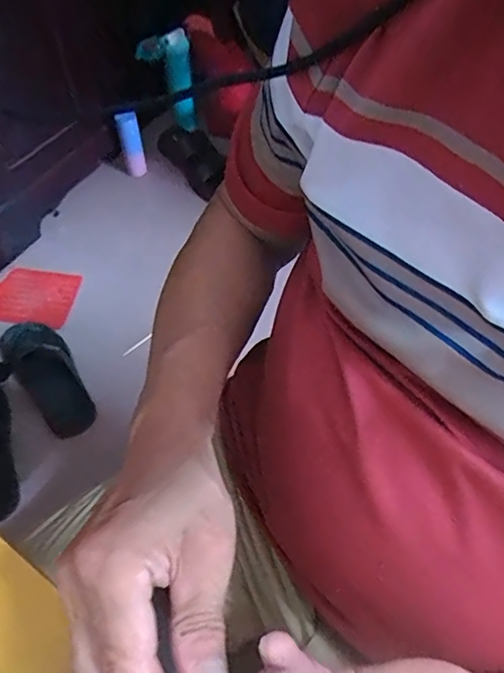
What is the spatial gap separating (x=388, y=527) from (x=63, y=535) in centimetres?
34.1

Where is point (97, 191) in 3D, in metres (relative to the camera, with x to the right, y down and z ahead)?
(-0.335, -0.313, 1.153)

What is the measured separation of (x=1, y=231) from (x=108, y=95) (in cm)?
36.8

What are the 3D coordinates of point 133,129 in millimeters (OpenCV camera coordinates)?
(-261, -455, 1168)

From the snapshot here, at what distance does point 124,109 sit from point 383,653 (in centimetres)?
115.1

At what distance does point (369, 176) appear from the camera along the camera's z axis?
264 mm

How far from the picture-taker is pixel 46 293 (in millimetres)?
1049

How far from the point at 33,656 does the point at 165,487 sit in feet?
0.525

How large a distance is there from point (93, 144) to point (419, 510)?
1082mm

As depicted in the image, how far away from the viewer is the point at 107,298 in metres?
1.105

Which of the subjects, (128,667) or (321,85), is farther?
(321,85)

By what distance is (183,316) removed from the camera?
35.2cm

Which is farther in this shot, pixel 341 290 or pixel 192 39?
pixel 192 39

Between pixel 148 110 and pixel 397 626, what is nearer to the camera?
pixel 397 626

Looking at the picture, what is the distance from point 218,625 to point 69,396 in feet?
2.480

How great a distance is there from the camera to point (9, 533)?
80.2 cm

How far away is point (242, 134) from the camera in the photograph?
0.383 m

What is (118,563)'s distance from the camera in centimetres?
21.6

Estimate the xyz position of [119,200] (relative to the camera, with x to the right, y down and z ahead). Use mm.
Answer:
(-288, -294, 1151)

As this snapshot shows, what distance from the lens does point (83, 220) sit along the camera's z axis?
111.0cm

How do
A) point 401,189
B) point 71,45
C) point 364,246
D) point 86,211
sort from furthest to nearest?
point 86,211, point 71,45, point 364,246, point 401,189

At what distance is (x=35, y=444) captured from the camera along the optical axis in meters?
0.921

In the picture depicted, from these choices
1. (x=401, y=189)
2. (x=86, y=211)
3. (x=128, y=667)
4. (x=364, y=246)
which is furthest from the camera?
(x=86, y=211)
